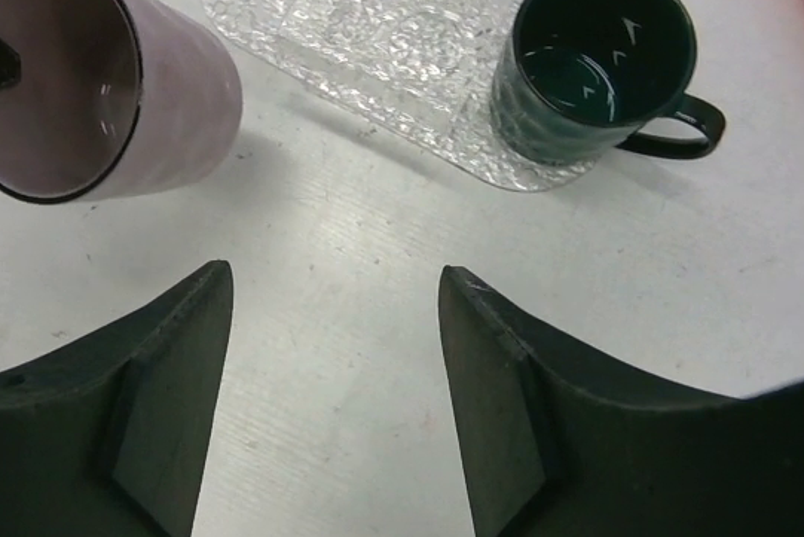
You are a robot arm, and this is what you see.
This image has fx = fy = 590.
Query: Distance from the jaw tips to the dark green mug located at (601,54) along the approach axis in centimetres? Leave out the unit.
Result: 21.0
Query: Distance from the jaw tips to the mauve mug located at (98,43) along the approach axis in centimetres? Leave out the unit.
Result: 14.4
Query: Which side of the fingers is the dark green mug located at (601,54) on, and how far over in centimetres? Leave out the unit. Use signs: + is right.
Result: +15.6
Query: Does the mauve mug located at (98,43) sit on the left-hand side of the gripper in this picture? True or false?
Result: true
